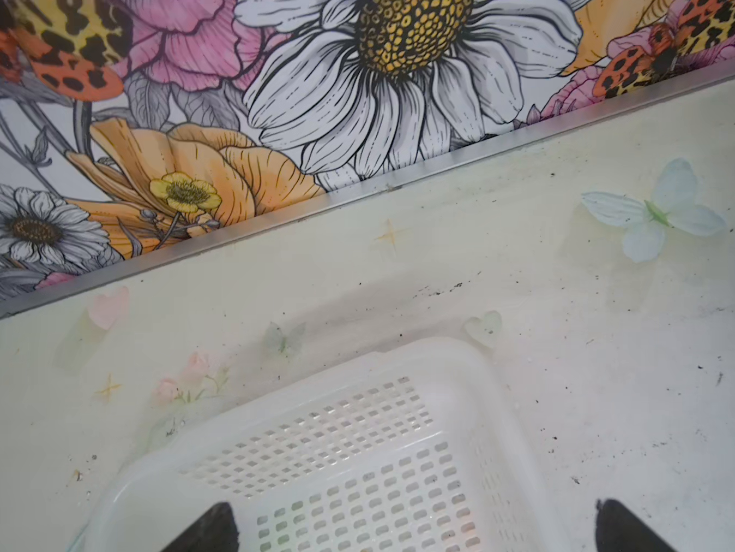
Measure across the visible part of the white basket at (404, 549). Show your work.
Physical size ≈ 26.4 cm
Opposite edges: (104, 496), (545, 496)
Size in pixels = 545 - 104 = 441 px
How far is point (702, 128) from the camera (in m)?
0.361
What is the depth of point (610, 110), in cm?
40.7
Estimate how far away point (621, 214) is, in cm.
34.4
